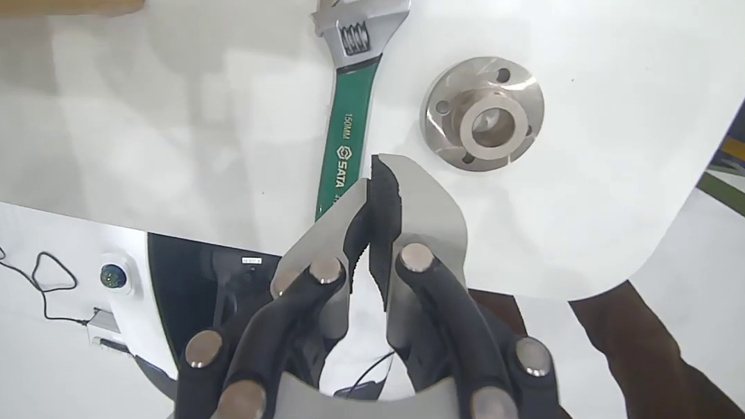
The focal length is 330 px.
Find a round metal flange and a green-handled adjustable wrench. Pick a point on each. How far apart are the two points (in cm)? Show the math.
Round metal flange: pixel (485, 108), depth ≈ 14.0 cm
Green-handled adjustable wrench: pixel (358, 29), depth ≈ 14.9 cm
Difference in the image plane ≈ 6.6 cm
Depth difference = 14.9 - 14.0 = 0.9 cm
Distance = sqrt(difference in the image plane^2 + depth difference^2) = sqrt(6.6^2 + 0.9^2) = 6.7 cm
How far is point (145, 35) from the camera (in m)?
0.16
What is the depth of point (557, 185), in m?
0.18
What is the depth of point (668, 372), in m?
0.48
